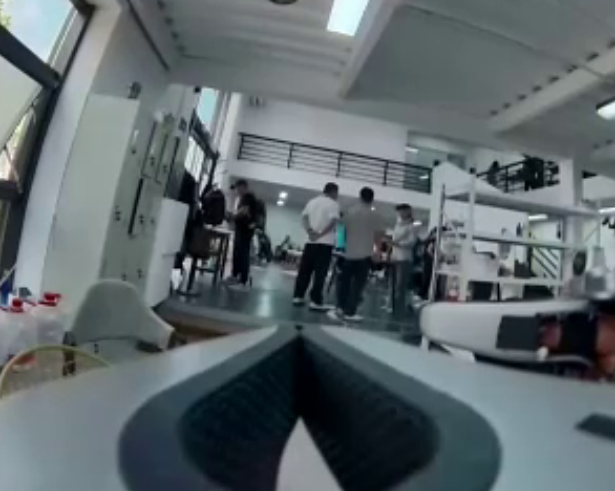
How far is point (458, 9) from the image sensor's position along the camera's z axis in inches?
67.89

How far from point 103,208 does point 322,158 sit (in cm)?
357.5

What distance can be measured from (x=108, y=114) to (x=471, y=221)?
314.4 centimetres

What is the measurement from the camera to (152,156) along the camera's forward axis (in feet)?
7.214

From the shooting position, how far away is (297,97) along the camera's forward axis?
304.3 cm

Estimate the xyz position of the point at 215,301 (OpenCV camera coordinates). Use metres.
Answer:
(-1.034, 0.647, 3.579)

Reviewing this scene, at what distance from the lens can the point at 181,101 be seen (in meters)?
3.570

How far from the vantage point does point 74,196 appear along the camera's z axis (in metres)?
1.766

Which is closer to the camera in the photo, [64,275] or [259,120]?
[64,275]

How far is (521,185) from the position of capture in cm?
479.2

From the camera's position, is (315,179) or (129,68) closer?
(129,68)

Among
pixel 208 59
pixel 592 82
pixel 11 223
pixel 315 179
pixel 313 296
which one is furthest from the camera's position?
pixel 315 179

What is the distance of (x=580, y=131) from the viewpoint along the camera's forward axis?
308.5 cm

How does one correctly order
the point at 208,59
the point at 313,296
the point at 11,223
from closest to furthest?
the point at 11,223 → the point at 208,59 → the point at 313,296

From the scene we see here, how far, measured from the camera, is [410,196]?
4.908 meters

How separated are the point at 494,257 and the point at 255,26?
11.086 ft

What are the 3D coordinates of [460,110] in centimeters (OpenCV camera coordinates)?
(181.9, -152.3, 328.3)

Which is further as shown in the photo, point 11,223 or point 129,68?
point 129,68

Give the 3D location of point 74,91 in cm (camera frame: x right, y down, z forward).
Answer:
(-163.4, -100.0, 172.7)

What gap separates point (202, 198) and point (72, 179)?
5.849 ft

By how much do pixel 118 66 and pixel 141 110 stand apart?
0.610 meters

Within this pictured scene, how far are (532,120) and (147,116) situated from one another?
4.028 meters

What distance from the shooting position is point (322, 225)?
12.861 ft
